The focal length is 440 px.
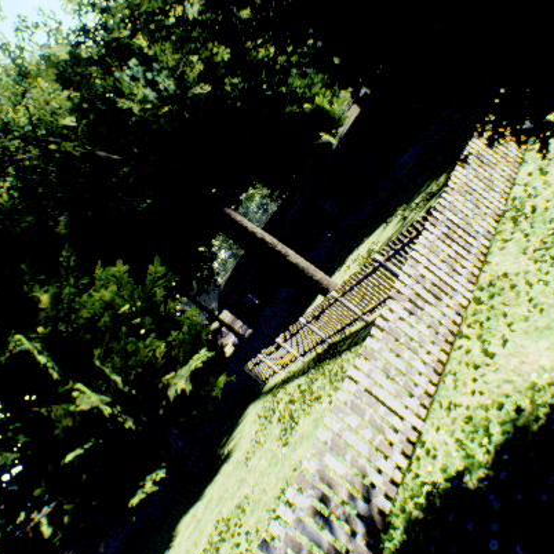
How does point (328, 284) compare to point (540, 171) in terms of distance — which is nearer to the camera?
point (540, 171)

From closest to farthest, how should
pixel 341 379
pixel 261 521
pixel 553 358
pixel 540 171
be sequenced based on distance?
pixel 553 358
pixel 540 171
pixel 261 521
pixel 341 379

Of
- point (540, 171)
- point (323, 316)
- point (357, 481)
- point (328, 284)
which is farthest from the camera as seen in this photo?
point (328, 284)

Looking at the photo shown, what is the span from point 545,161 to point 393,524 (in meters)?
7.32

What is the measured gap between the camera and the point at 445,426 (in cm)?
611

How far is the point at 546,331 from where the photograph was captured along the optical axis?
5433mm

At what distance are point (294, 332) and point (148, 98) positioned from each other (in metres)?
13.1

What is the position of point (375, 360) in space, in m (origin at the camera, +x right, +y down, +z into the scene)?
(1.45, 1.18, 6.68)

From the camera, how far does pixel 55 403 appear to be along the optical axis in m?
17.2

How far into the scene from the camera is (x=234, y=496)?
43.8 feet

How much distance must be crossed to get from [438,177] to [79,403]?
15.6m

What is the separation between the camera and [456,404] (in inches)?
240

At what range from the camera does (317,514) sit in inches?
223

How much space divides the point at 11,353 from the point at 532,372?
16.8 metres

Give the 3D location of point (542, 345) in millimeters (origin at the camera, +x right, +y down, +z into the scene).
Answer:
(3140, 774, 5347)

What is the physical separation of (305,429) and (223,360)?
24973mm

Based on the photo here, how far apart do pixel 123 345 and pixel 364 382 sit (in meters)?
12.1

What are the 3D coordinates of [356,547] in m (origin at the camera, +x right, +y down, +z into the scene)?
(0.94, 3.13, 5.66)

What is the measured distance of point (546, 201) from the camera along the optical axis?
752 centimetres

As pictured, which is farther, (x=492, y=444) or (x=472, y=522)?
(x=492, y=444)

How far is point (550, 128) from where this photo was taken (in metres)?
3.42

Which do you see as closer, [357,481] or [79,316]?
[357,481]

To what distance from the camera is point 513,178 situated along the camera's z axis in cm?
976
